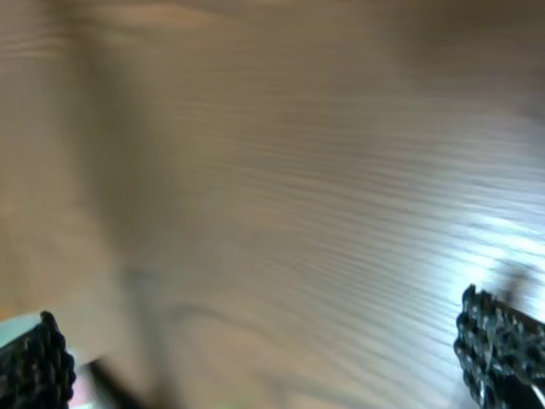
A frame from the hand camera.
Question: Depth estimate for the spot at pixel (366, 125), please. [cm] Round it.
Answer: 15 cm

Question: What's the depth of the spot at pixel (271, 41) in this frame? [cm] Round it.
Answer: 17 cm

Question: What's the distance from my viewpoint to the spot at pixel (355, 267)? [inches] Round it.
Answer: 7 in

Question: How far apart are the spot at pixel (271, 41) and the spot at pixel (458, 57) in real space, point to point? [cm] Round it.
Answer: 8 cm

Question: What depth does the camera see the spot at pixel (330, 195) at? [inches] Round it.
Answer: 7 in

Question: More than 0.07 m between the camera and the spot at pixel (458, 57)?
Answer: yes

